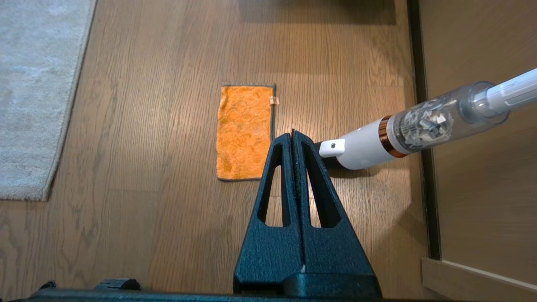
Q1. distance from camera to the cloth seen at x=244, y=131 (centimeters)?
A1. 67.2

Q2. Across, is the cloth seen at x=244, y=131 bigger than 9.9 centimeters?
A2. yep

